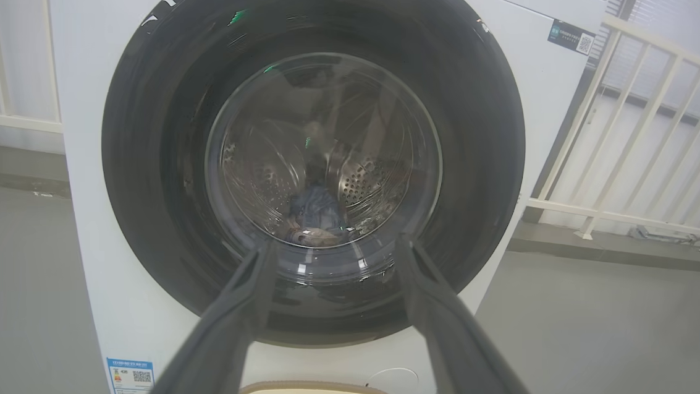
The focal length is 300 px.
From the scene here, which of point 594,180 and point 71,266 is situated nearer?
point 71,266

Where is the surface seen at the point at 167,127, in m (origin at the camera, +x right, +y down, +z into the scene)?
(-0.190, -0.073, 0.309)

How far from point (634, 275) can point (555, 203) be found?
51.1cm

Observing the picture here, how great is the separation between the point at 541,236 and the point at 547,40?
4.559 feet

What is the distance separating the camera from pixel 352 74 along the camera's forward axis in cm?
34.2

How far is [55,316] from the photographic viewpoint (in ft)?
2.008

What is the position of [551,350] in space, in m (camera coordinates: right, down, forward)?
(0.591, 0.449, 0.844)

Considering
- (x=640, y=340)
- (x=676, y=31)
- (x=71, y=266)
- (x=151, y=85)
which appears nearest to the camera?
(x=151, y=85)

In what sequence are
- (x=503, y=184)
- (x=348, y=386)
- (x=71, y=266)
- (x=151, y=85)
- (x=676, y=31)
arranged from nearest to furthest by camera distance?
1. (x=151, y=85)
2. (x=503, y=184)
3. (x=348, y=386)
4. (x=71, y=266)
5. (x=676, y=31)

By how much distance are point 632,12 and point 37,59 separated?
2174mm

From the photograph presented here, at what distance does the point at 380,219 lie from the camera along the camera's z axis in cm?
44.1

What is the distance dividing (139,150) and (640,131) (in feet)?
6.374

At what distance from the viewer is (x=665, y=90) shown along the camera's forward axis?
4.322ft

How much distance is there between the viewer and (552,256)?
1.470 meters

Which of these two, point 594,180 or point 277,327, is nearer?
point 277,327

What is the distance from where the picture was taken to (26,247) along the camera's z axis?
30.77 inches

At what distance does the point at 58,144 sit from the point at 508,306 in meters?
1.758

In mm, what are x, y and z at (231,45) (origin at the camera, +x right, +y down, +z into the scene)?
(-114, -147, 292)

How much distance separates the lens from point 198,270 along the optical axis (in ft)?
1.192

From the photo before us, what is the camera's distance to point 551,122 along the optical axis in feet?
1.297

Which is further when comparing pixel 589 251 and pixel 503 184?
pixel 589 251

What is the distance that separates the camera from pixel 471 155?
1.207 feet

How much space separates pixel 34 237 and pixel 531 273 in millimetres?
1785
